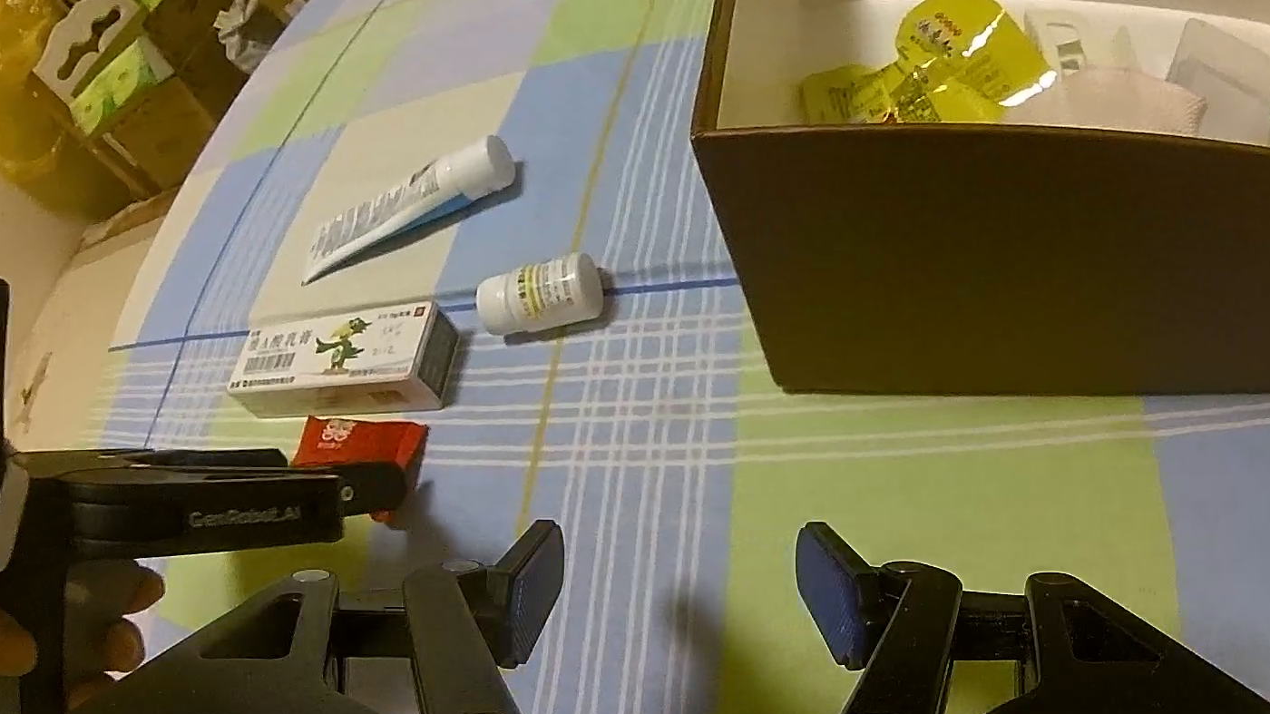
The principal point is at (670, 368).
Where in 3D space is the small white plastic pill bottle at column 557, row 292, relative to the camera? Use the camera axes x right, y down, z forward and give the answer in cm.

(-4.7, -3.2, 26.3)

